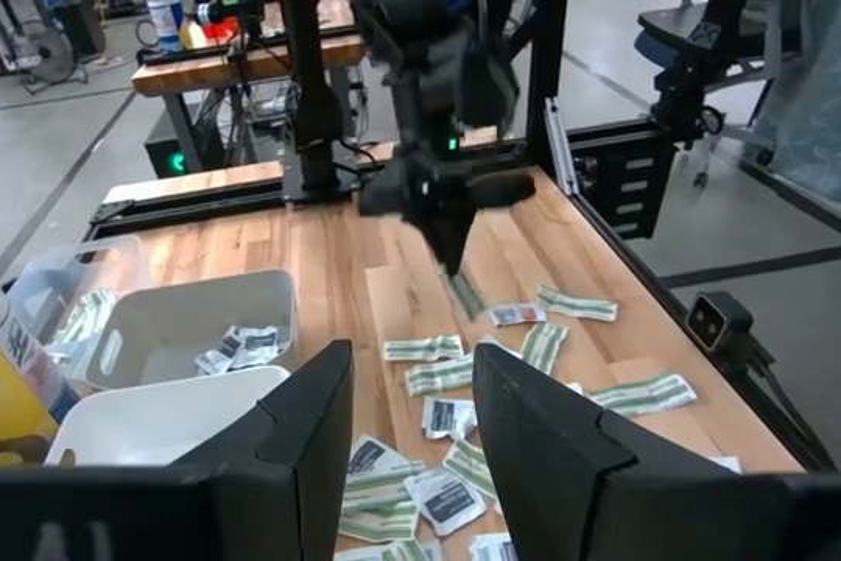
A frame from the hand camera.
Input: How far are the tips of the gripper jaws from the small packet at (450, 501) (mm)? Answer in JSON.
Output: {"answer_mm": 337}
